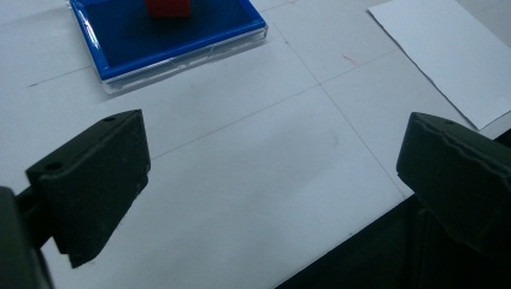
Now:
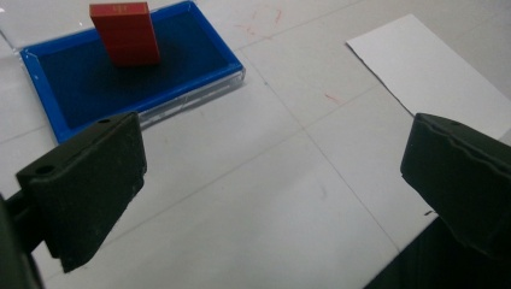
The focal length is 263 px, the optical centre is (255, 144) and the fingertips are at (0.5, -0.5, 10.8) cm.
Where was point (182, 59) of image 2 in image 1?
[210, 14]
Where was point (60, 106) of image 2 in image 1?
[103, 48]
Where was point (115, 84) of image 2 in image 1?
[149, 33]
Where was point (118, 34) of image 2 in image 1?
out of view
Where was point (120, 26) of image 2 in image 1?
out of view
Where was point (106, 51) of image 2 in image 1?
[144, 0]
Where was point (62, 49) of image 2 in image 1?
[105, 1]
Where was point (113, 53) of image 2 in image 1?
[150, 3]
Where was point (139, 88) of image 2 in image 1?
[170, 37]
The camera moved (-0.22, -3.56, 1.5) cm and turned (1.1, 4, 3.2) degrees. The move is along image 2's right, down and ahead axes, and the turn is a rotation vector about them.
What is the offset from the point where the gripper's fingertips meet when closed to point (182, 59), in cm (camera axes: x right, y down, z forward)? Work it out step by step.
Same point in image 1: (210, 14)
Lens distortion: small
Without the rotation = (210, 14) rotated by (-1.1, -4, -3.2) degrees = (184, 22)
Disparity in y = 22 - 59 = -37 px
Pixels from centre = 22 - 144 = -122 px
Depth = (focal length × move down - pixels from centre × move ahead) / disparity = (263 × (-3.56) - (-122) × 1.5) / (-37) = (-936.28 - (-183)) / (-37) = -753.28 / (-37) = 20.4 cm
Right of the camera = (x - centre x) × depth / focal length = (182 - 255) × 20.4 / 263 = -5.7 cm
Down from the camera = (y - centre y) × depth / focal length = (59 - 144) × 20.4 / 263 = -6.6 cm
From the fingertips = (right, down, depth) - fingertips = (-5.7, -6.6, 20.4) - (0.5, -0.5, 10.8) = (-6.2, -6.1, 9.6) cm
Between the fingers? no
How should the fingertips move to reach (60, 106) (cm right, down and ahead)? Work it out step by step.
Same point in image 1: (103, 48)
Lens distortion: small
Without the rotation = (103, 48) rotated by (-1.1, -4, -3.2) degrees = (73, 59)
Disparity in y = 59 - 106 = -47 px
Pixels from centre = 59 - 144 = -85 px
Depth = (focal length × move down - pixels from centre × move ahead) / disparity = (263 × (-3.56) - (-85) × 1.5) / (-47) = (-936.28 - (-127.5)) / (-47) = -808.78 / (-47) = 17.2 cm
Right of the camera = (x - centre x) × depth / focal length = (60 - 255) × 17.2 / 263 = -12.8 cm
Down from the camera = (y - centre y) × depth / focal length = (106 - 144) × 17.2 / 263 = -2.5 cm
From the fingertips = (right, down, depth) - fingertips = (-12.8, -2.5, 17.2) - (0.5, -0.5, 10.8) = (-13.3, -2.0, 6.4) cm
Between the fingers? no
